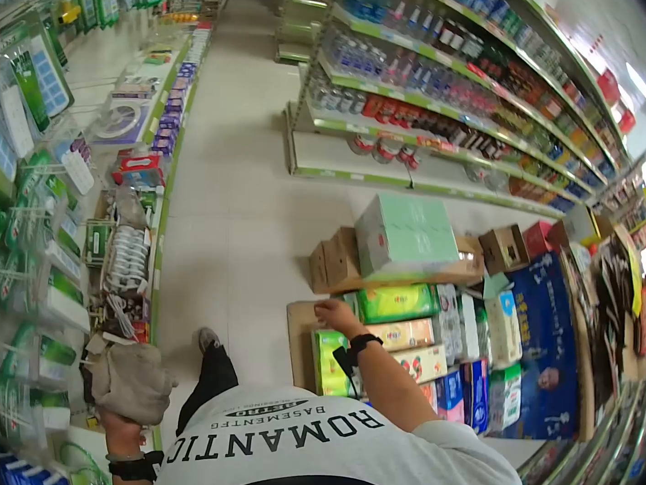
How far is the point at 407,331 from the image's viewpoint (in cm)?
145.2

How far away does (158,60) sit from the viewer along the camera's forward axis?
116.5cm

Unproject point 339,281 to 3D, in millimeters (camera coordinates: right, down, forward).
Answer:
(72, 169, 1203)

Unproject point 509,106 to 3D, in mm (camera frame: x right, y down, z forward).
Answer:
(1246, -849, 1353)

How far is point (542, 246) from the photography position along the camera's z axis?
141.4 centimetres

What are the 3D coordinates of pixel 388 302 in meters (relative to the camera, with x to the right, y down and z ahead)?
(0.334, 0.298, 1.363)

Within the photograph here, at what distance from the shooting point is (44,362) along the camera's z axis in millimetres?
373

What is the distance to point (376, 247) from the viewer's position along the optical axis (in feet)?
3.396

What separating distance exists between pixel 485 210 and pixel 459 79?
144.8 centimetres

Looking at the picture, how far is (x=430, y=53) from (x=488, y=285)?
4.420ft

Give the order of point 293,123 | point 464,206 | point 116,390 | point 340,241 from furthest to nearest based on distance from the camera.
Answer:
point 464,206
point 293,123
point 340,241
point 116,390

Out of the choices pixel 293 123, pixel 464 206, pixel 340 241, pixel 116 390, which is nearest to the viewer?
pixel 116 390

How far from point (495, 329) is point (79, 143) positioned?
2310 millimetres

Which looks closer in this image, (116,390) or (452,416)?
(116,390)

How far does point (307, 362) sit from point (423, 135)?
1.430m

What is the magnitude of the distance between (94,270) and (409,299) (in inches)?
64.75

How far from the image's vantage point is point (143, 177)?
4.029ft

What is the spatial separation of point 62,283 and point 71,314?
9.1cm

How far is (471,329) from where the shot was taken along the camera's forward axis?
1501 mm

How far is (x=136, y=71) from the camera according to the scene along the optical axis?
1098mm

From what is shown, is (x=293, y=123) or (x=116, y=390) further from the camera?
(x=293, y=123)

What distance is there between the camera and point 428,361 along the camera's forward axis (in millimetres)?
1269
